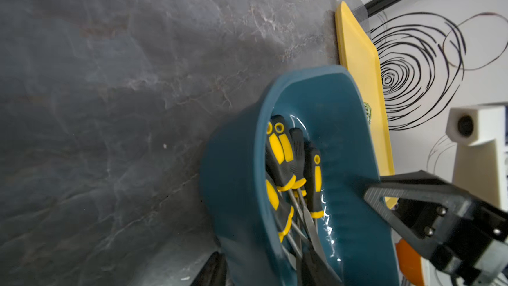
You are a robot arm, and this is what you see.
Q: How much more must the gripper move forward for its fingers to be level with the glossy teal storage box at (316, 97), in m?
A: 0.12 meters from the fingertips.
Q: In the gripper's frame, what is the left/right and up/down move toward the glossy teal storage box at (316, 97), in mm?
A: Move 49 millimeters right and 46 millimeters up.
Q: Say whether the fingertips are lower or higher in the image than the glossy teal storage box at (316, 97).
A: The fingertips are lower in the image.
